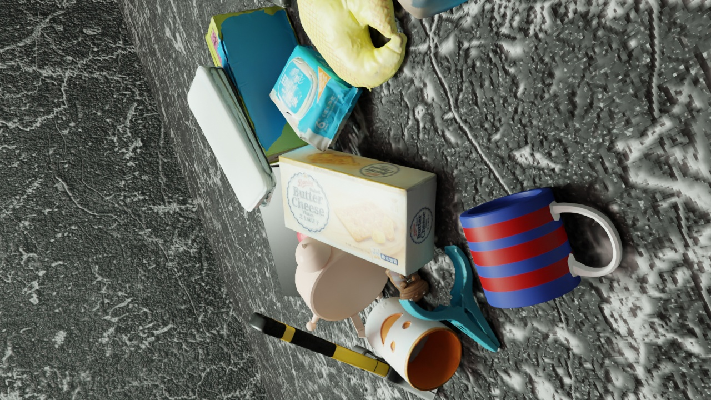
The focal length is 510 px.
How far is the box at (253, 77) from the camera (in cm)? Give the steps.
Opposite edges: (238, 12), (297, 148)
Physical span ≈ 22.3 cm
Span in the image = √((297 − 238)² + (148 − 12)²) = 148 px
Depth = focal length × physical span / span in the image = 510 × 22.3 / 148 = 76.8 cm
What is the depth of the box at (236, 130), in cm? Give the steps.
Opposite edges: (197, 69), (262, 202)
Physical span ≈ 21.0 cm
Span in the image = √((262 − 197)² + (202 − 69)²) = 148 px
Depth = focal length × physical span / span in the image = 510 × 21.0 / 148 = 72.4 cm
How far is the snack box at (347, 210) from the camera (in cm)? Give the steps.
Opposite edges: (282, 193), (434, 228)
Physical span ≈ 18.9 cm
Span in the image = √((434 − 282)² + (228 − 193)²) = 156 px
Depth = focal length × physical span / span in the image = 510 × 18.9 / 156 = 61.8 cm
